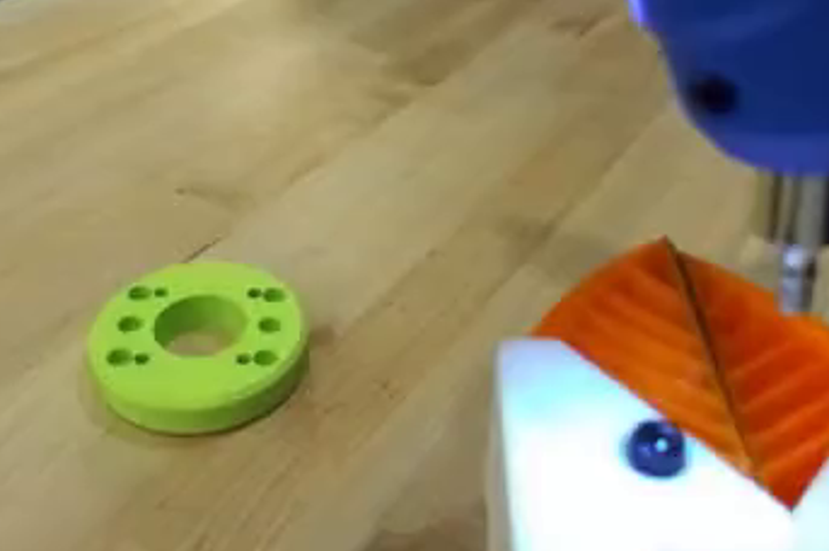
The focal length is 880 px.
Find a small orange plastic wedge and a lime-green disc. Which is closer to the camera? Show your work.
Small orange plastic wedge: pixel (757, 378), depth ≈ 13.8 cm
Lime-green disc: pixel (199, 334), depth ≈ 39.3 cm
Compare the depths: 13.8 < 39.3
Closer to the camera: small orange plastic wedge
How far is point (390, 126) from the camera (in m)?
0.549
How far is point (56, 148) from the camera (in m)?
0.500
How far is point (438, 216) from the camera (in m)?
0.480
